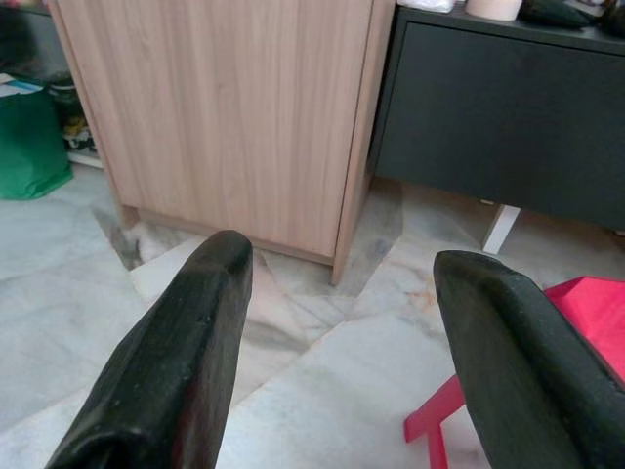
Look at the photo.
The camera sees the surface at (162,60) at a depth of 69.4 centimetres.
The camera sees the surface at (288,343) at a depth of 81.7 centimetres.
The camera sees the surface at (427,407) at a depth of 62.8 centimetres.
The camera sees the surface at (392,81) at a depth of 77.4 centimetres.
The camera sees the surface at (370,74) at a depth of 62.0 centimetres.
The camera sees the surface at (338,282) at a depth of 95.0 centimetres.
